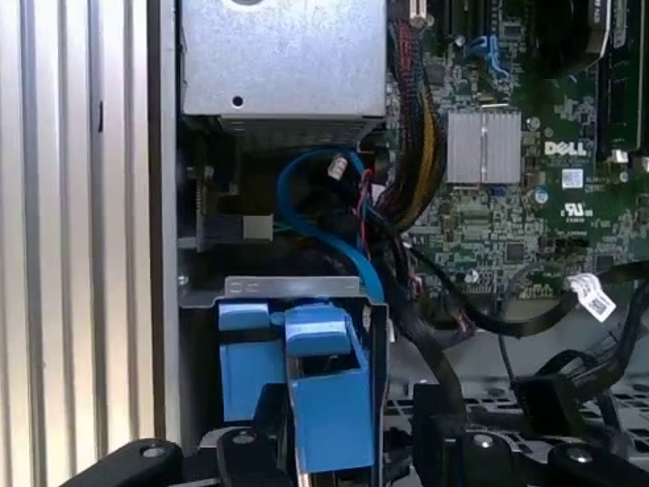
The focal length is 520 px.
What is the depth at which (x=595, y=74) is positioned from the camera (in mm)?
317

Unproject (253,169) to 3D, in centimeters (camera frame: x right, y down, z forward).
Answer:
(-3.2, -3.3, 23.3)

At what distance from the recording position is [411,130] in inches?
9.11

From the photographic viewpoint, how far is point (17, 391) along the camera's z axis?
322 millimetres

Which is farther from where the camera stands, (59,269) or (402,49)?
(59,269)

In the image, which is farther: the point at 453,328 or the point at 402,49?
the point at 453,328

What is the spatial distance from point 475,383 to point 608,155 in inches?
6.32

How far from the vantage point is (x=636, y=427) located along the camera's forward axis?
11.18 inches

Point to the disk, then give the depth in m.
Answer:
(328, 396), 0.146 m

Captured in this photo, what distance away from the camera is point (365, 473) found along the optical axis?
152 mm

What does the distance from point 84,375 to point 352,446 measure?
24.3cm

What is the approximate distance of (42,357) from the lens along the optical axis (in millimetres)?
322

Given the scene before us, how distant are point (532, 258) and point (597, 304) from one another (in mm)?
109

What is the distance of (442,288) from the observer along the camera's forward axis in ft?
1.036

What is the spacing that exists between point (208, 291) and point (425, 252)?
16.8 cm

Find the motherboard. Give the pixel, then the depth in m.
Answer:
(519,184), 0.317 m

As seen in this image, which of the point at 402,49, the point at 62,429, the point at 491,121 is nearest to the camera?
the point at 402,49

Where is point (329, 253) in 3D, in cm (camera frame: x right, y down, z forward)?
(0.2, 0.4, 23.0)

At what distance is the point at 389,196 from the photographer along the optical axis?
250 mm
